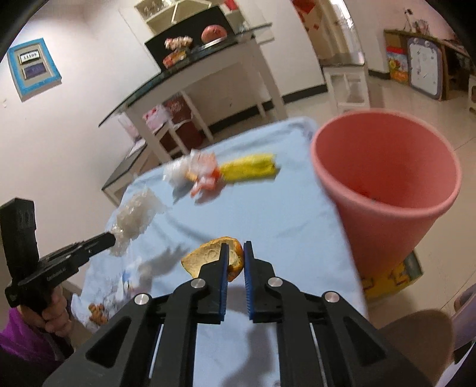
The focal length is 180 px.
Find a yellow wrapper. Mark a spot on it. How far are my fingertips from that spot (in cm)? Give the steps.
Where the fingertips would meet: pixel (238, 252), depth: about 12.9 cm
Yellow wrapper: pixel (250, 167), depth: about 28.0 cm
Forward = object depth - fingertip depth = 28.0 - 12.9 = 15.1 cm
Right of the fingertips: about 2.0 cm
Down from the fingertips: about -9.0 cm
Total distance = sqrt(forward^2 + right^2 + down^2) = sqrt(15.1^2 + 2.0^2 + (-9.0)^2) = 17.7 cm
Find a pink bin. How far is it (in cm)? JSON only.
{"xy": [390, 174], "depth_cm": 26.0}
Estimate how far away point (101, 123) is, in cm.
53.8
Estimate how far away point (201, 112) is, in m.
1.77
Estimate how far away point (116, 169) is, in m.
1.15
